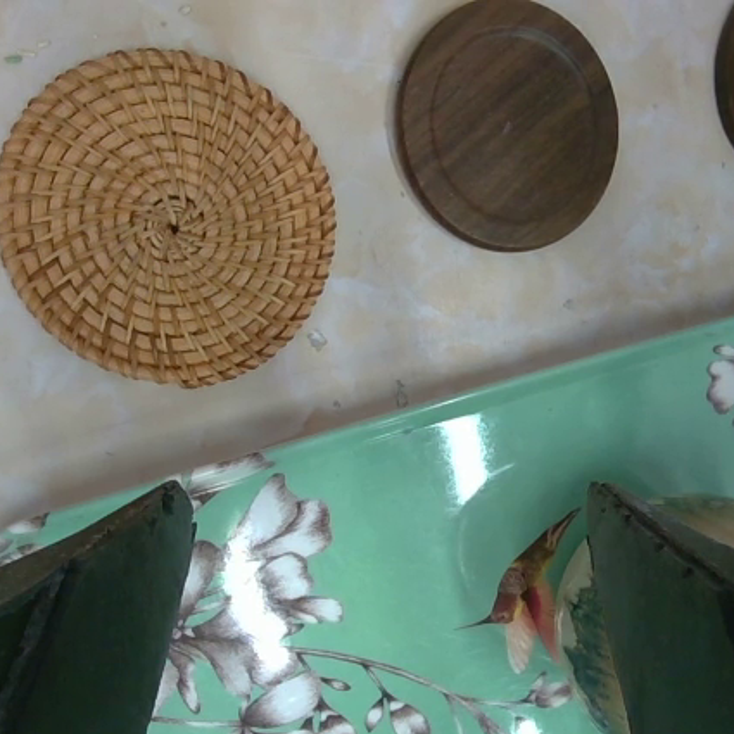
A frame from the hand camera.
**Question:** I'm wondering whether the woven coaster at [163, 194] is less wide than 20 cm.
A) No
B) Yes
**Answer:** B

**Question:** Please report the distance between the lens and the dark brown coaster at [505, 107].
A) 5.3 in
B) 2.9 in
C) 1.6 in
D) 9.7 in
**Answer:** D

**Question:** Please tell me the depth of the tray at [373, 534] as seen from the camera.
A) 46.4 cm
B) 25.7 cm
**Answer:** B

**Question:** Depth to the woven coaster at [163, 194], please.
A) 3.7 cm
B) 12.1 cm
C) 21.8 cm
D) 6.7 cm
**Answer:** C

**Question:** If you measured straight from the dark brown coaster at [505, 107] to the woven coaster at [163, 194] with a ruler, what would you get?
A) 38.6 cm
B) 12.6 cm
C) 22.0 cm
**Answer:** B

